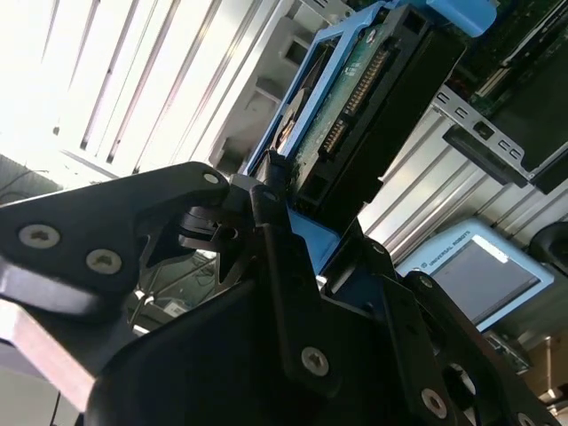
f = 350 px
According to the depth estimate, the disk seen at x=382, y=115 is 0.122 metres from the camera.
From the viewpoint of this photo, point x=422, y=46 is 0.114 metres away.
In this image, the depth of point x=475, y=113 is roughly 0.295 metres.
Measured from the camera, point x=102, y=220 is 0.077 metres away.
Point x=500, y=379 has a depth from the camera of 0.088 metres.
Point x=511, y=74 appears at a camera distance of 0.421 metres.
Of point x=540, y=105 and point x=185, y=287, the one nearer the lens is point x=540, y=105.
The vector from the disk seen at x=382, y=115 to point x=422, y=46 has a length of 0.025 metres.
